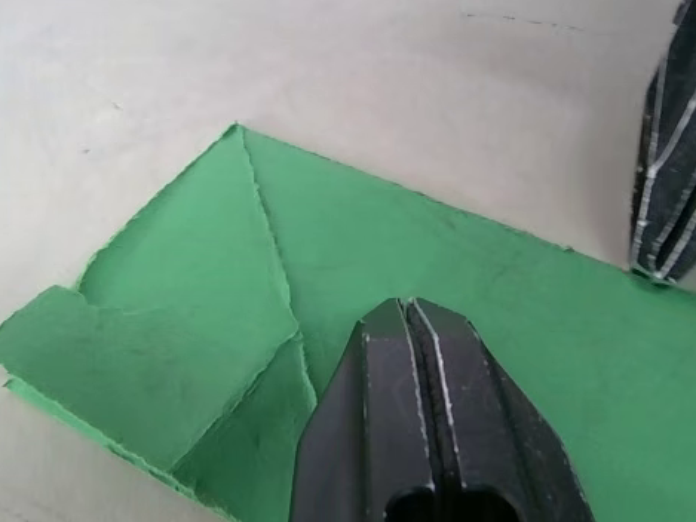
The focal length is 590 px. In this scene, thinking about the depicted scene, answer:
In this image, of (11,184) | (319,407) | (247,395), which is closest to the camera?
(319,407)

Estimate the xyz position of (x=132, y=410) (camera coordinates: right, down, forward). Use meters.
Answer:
(-0.033, 0.023, 0.089)

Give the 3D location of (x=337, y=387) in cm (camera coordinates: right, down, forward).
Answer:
(-0.1, 1.5, 6.9)

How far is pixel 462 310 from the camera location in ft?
0.338

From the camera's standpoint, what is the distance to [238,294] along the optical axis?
0.346 feet

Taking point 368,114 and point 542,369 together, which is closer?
point 542,369

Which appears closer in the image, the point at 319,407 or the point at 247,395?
the point at 319,407

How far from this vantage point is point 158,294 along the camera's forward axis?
106mm

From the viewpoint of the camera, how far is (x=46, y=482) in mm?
90

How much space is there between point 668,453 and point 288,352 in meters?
0.063

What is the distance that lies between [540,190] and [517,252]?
0.016 metres

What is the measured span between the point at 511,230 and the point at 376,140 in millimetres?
36

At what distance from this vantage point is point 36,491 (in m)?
0.089

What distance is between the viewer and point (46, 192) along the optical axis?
12.5 cm

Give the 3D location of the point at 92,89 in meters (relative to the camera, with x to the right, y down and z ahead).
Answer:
(-0.063, -0.042, 0.145)

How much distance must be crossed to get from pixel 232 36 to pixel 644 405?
131 mm

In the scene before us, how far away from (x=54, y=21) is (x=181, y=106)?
56 millimetres

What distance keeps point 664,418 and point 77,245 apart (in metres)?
0.109

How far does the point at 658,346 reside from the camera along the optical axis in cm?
9.9

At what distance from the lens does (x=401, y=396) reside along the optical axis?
0.217 feet

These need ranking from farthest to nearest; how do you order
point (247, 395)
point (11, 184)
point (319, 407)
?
point (11, 184) → point (247, 395) → point (319, 407)

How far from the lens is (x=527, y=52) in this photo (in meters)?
0.151

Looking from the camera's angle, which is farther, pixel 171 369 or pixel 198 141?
pixel 198 141
